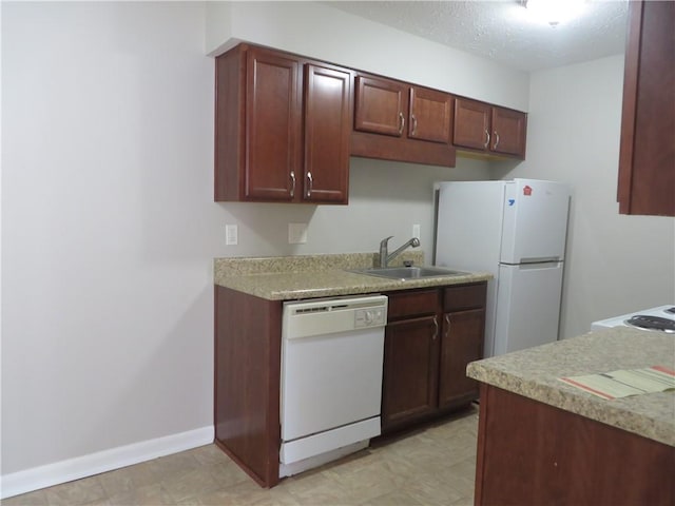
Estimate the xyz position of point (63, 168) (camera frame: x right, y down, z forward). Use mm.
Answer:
(-1231, -382, 2225)

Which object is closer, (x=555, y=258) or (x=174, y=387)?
(x=174, y=387)

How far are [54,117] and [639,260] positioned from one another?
3494 millimetres

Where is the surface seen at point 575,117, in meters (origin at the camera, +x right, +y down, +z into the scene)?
(1.72, -0.98, 3.57)

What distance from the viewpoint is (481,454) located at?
123 cm

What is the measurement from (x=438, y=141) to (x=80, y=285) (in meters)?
2.26

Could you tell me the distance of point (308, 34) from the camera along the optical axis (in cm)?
254

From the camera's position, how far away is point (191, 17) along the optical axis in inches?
99.2

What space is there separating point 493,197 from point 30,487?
9.80 feet

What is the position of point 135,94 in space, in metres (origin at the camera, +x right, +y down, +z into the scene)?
(-0.98, -0.77, 2.39)

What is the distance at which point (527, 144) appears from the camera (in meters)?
3.84

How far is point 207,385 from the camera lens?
2.74 m

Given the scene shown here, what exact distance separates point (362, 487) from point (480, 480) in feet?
4.07

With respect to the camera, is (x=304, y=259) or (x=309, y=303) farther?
(x=304, y=259)

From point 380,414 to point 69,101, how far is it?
7.06 ft

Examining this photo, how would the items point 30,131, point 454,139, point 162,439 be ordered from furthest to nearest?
point 454,139
point 162,439
point 30,131

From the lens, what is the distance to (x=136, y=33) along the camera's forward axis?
2.37 meters

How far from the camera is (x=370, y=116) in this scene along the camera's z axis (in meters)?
2.89

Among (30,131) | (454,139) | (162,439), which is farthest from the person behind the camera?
(454,139)

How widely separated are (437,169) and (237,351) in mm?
2073

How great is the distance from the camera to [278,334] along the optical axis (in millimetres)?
2244

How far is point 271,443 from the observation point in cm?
228

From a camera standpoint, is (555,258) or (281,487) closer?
(281,487)
